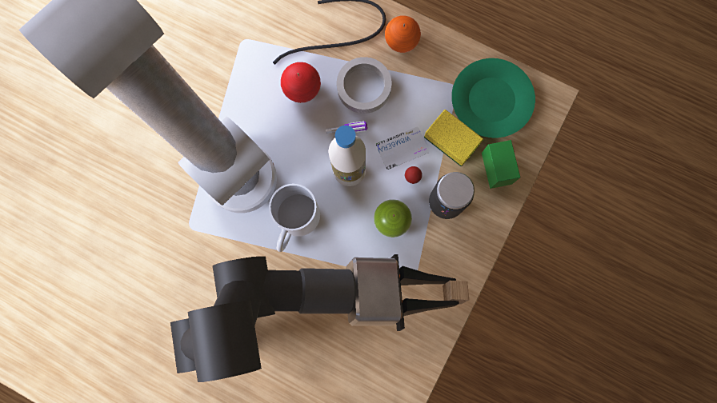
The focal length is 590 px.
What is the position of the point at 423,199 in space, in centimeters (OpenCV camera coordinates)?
(11.9, -0.4, 107.9)

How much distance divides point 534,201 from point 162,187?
1256 millimetres

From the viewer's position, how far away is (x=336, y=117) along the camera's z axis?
1107 millimetres

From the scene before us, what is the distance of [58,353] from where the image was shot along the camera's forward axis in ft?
3.412

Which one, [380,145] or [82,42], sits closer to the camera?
[82,42]

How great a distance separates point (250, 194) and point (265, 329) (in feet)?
0.781

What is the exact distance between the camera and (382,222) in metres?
1.016

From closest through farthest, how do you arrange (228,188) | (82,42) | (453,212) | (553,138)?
1. (82,42)
2. (228,188)
3. (453,212)
4. (553,138)

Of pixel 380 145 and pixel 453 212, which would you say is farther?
pixel 380 145

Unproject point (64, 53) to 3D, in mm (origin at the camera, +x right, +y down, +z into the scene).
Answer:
(-294, -148, 593)

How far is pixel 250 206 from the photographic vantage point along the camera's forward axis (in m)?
1.046

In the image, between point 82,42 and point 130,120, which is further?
point 130,120

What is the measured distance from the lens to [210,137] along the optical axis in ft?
2.727

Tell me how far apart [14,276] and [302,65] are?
640 mm

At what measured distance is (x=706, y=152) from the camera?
1950 mm

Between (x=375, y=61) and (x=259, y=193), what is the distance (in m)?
0.323

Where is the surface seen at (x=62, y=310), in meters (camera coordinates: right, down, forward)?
(-0.526, 0.194, 1.052)

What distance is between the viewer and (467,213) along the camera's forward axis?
3.523ft

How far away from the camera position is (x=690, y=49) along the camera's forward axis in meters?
2.011

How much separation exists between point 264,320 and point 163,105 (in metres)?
0.462

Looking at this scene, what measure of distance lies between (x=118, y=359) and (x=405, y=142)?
25.17 inches

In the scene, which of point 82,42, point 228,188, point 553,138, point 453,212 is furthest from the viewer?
point 553,138

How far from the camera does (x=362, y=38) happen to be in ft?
3.694
